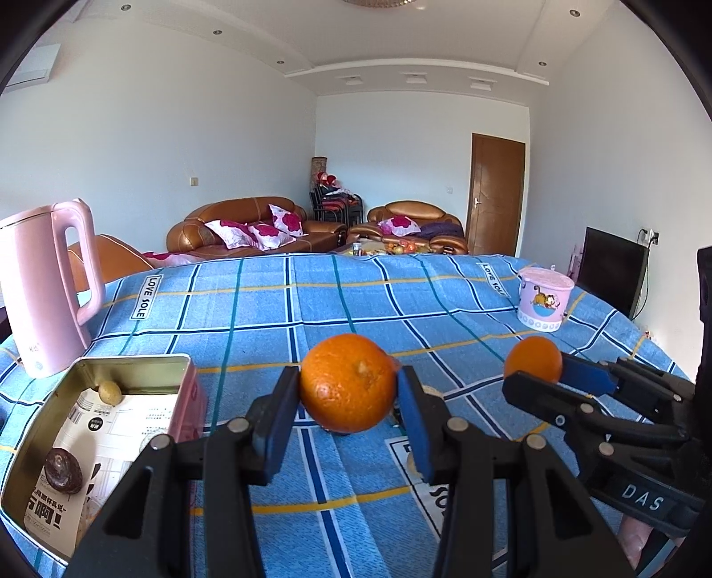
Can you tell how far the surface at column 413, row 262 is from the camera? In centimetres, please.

about 47.1 cm

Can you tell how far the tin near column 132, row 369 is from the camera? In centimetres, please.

about 19.4 cm

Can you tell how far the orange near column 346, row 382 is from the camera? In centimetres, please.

about 10.6 cm

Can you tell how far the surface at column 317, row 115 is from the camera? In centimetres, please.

about 393.3 cm

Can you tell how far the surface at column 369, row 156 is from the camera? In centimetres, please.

about 394.3 cm

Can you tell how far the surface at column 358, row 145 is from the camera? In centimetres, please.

about 392.6 cm

